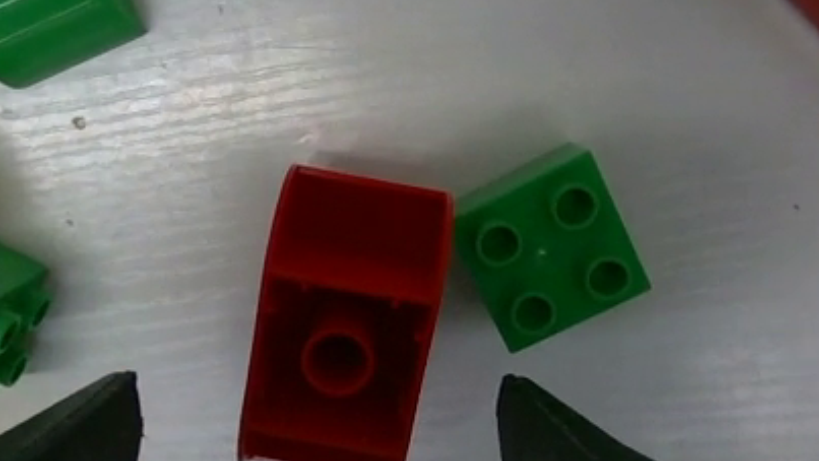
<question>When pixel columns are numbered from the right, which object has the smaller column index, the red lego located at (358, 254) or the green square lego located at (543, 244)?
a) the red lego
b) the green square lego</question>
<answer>b)</answer>
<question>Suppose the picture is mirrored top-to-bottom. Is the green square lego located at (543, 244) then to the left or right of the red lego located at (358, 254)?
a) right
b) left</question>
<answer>a)</answer>
